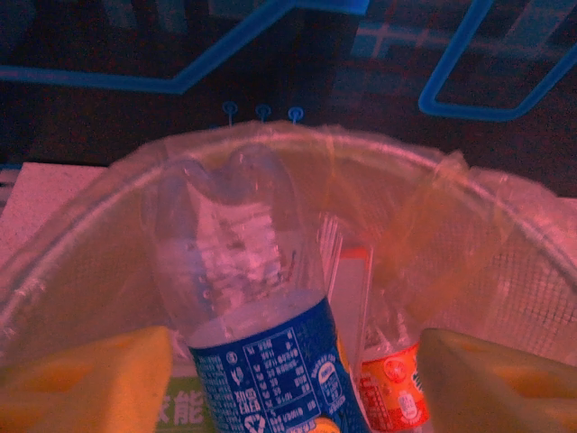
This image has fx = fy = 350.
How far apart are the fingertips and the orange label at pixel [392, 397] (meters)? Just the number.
0.150

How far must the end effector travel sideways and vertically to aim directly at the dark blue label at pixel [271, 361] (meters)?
left by 0.007, down by 0.018

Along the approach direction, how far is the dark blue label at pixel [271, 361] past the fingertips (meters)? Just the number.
0.010

